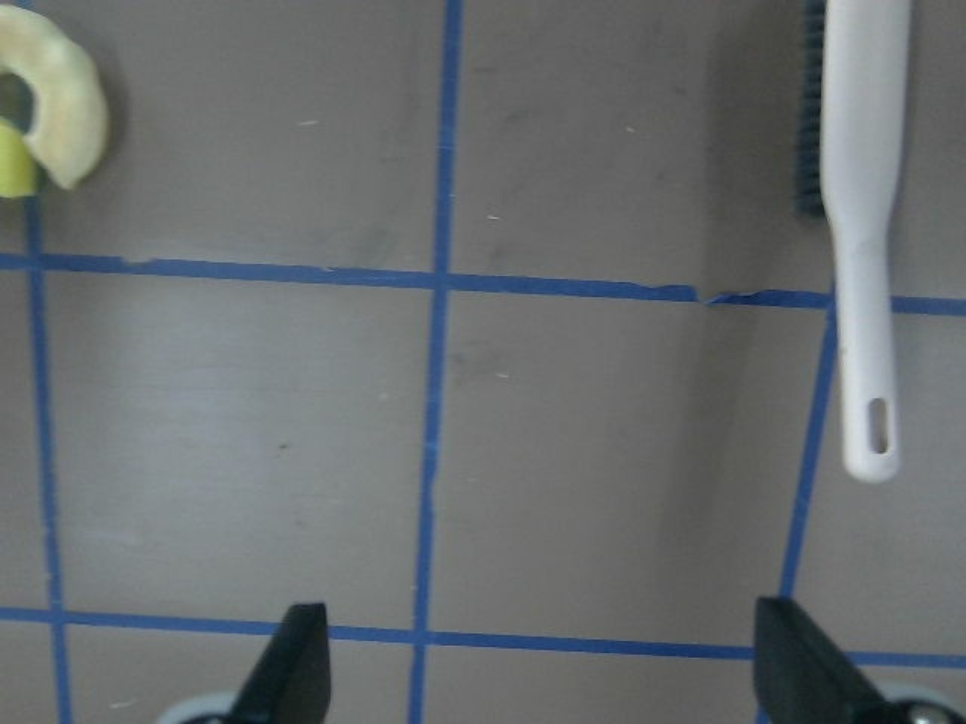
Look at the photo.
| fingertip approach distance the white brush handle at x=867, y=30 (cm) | 19.7 |
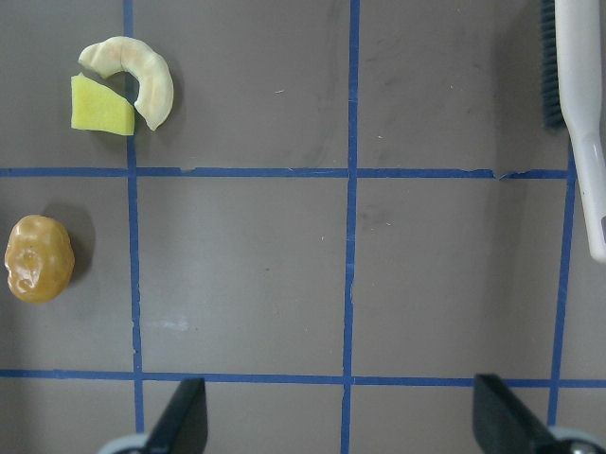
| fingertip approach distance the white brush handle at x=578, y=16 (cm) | 26.8 |
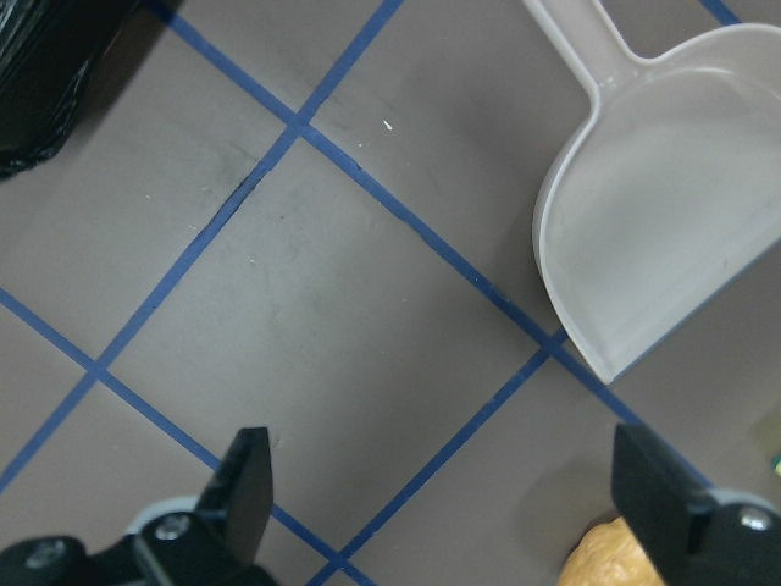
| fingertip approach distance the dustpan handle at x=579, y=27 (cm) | 18.9 |
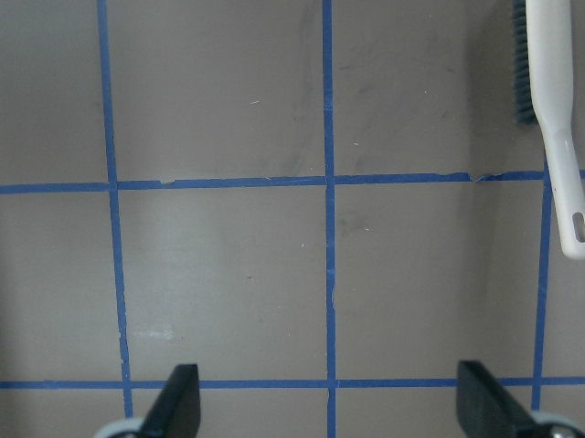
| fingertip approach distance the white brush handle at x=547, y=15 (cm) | 25.3 |
